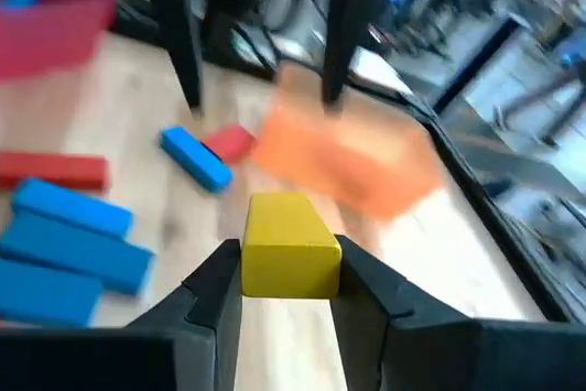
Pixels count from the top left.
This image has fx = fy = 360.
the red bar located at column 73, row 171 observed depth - 0.26 meters
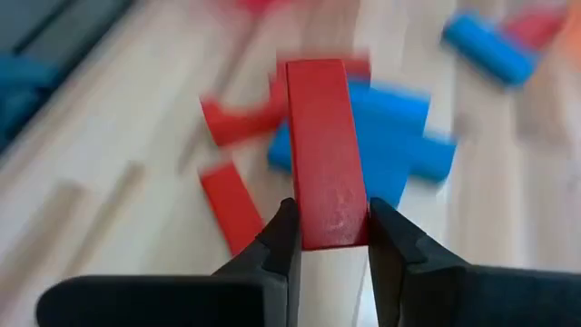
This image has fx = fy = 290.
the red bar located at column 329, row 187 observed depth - 0.10 meters
